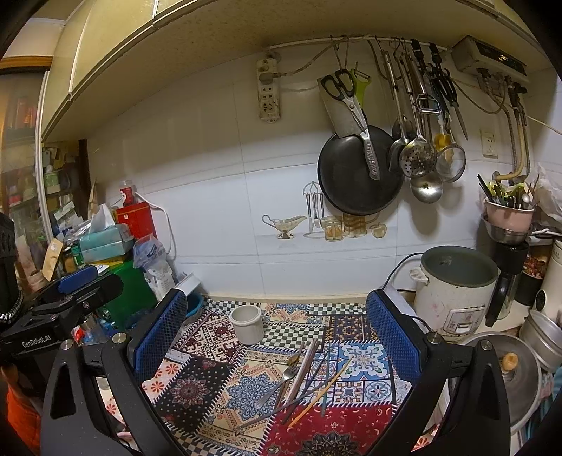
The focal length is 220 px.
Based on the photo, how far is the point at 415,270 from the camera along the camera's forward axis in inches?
19.13

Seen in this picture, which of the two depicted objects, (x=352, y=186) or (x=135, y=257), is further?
(x=135, y=257)

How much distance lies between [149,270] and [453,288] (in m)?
0.839

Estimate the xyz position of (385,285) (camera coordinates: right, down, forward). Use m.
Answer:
(0.322, 0.157, 0.563)

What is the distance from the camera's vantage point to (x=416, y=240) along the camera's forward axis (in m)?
0.566

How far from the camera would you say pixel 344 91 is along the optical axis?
42.2cm

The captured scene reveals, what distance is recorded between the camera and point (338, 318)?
24.58 inches

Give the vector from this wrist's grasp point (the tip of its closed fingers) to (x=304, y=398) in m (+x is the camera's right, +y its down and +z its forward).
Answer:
(0.063, 0.329, 0.240)

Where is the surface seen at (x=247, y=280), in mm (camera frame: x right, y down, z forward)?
(-98, 171, 741)

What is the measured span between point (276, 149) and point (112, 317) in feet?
2.449

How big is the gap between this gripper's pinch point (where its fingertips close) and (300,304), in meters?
0.613

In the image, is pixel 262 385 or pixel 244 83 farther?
pixel 244 83

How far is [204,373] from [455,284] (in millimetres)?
654

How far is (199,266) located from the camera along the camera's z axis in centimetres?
77.3

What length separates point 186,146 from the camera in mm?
642

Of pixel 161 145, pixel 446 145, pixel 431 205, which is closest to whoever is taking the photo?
pixel 446 145

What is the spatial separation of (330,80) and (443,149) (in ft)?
1.108

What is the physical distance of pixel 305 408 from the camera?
34.1 cm

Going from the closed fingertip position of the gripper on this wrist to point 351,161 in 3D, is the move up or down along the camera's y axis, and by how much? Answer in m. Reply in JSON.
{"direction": "up", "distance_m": 0.205}

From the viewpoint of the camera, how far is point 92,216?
1.832ft

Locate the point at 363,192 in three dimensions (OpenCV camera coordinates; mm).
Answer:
(220, -98, 504)

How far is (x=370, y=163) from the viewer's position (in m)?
0.443

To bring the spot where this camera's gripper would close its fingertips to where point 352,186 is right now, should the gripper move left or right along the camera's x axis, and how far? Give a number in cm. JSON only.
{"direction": "right", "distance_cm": 19.0}

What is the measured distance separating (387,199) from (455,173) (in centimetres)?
21.9

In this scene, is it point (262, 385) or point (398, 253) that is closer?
point (262, 385)

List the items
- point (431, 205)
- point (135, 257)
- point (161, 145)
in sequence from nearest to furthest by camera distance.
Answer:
point (431, 205) < point (135, 257) < point (161, 145)

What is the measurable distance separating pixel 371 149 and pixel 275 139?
271 mm
